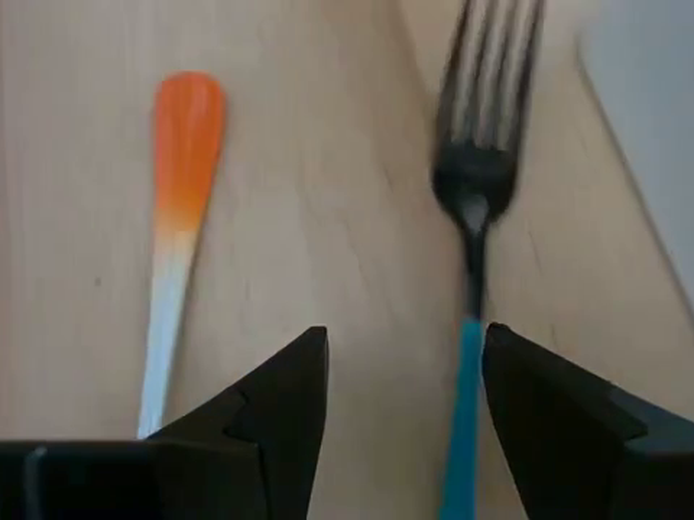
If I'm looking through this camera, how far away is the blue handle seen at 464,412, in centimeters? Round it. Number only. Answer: 12
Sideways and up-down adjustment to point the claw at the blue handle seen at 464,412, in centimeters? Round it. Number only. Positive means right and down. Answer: (+1, +2)
